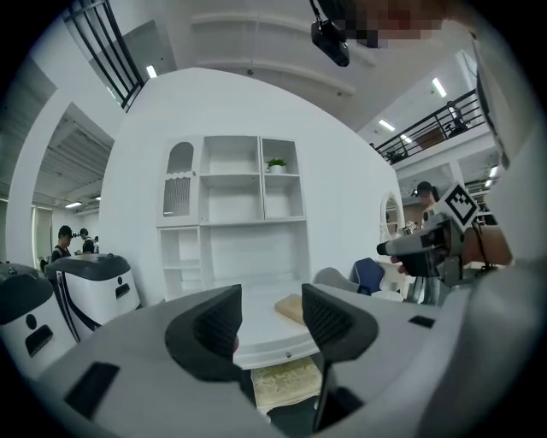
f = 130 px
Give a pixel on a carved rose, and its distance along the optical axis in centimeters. There isn't a carved rose in this view.
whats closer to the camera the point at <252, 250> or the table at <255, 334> The table at <255, 334>
